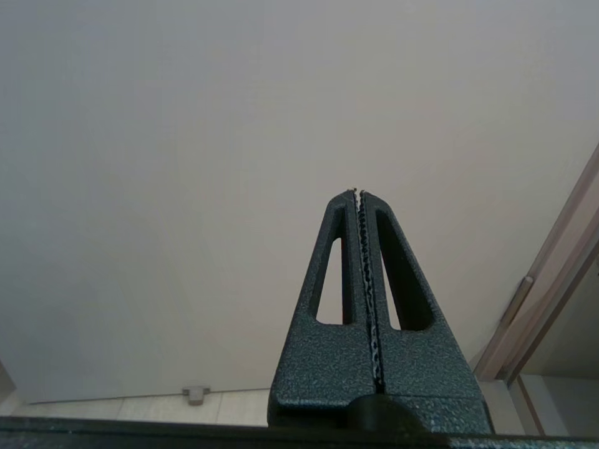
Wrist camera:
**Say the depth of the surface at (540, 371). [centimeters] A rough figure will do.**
85 cm

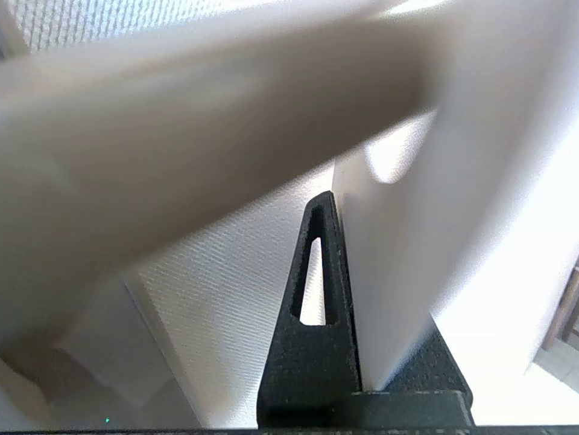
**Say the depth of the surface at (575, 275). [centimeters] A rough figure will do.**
84 cm

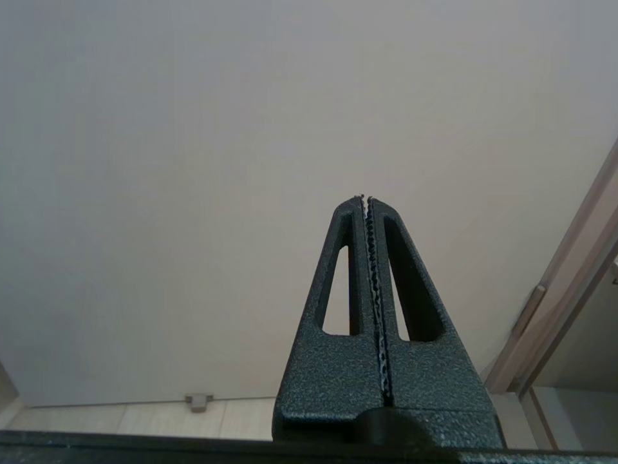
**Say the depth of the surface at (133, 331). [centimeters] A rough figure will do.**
73 cm

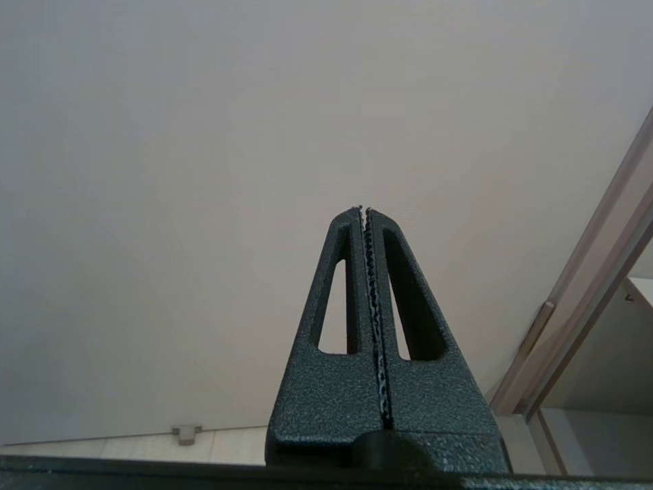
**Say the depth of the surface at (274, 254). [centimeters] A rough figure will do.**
62 cm

